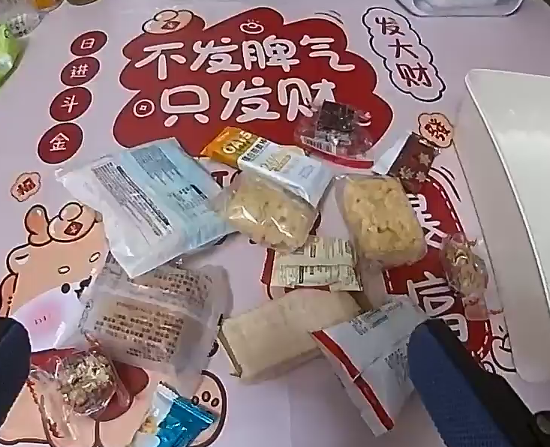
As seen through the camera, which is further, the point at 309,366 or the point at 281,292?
the point at 281,292

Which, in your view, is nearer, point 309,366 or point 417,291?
point 309,366

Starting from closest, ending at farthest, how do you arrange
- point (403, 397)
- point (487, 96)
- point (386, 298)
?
point (403, 397) < point (386, 298) < point (487, 96)

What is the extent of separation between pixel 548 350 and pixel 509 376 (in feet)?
0.22

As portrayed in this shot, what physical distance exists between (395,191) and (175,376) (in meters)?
0.26

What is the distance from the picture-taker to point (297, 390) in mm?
352

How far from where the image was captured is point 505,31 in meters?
0.66

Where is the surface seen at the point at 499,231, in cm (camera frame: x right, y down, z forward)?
(21.1, 1.0, 39.8)

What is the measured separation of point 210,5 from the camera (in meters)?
0.66

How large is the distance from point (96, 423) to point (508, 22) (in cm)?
82.8

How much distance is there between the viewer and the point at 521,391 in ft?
1.15

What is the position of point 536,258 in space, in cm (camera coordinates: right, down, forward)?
(21.0, 3.0, 32.6)

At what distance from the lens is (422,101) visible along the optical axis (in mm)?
547

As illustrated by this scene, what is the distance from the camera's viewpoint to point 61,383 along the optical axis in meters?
0.31

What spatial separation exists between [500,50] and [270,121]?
1.347ft

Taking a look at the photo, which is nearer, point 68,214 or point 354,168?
point 68,214

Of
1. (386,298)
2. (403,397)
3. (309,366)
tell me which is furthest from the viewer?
(386,298)

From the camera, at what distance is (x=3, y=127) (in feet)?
1.64

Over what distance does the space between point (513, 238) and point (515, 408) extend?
1.088 feet

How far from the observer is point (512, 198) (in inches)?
14.40

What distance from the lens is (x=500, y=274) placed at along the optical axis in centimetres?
39.8

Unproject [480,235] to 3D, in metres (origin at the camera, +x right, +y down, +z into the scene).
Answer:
(0.210, 0.015, 0.438)

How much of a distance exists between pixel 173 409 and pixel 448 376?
0.28 m
